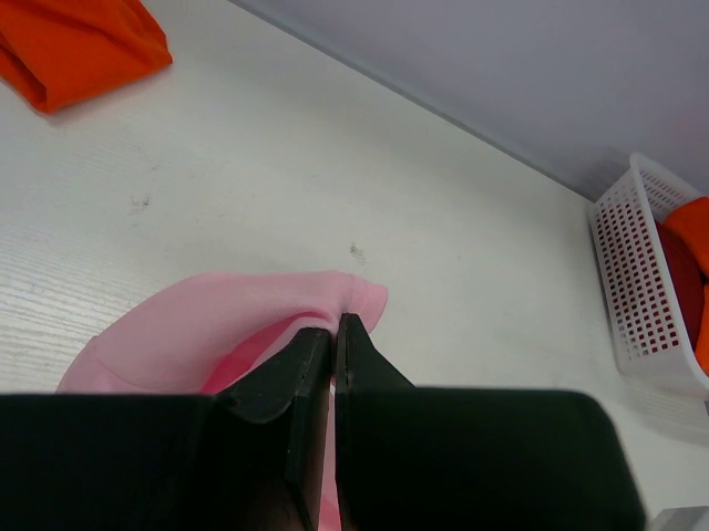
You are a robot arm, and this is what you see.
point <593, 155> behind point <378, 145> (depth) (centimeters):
16.4
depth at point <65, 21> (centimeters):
32.3
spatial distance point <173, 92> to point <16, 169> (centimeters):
14.9
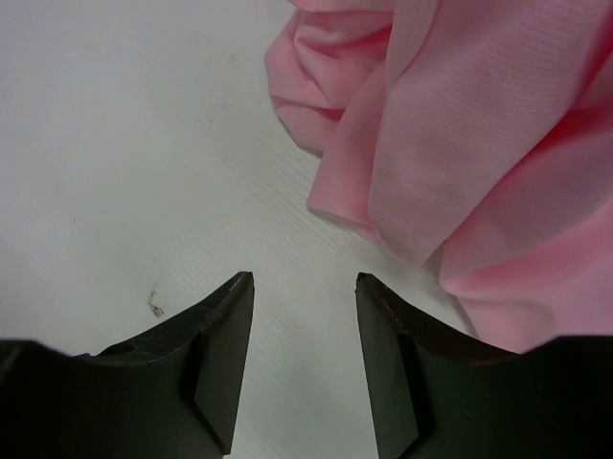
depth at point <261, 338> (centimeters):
22.5
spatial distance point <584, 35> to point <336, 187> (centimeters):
12.5
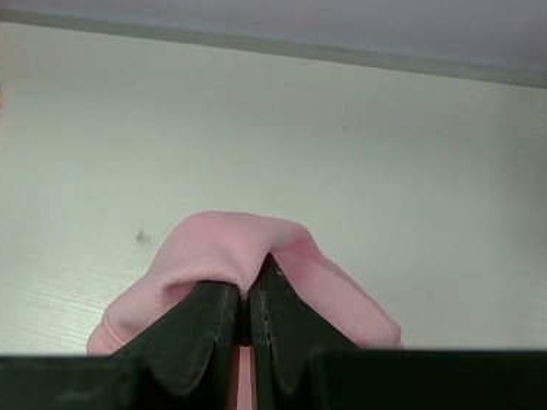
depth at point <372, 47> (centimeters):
67.8
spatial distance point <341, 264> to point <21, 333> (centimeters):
30.4
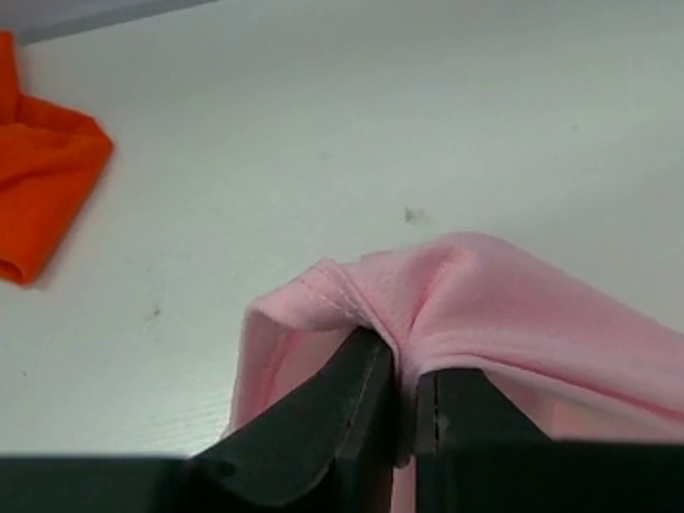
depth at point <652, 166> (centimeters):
52.6
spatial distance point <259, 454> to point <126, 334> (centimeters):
48.2
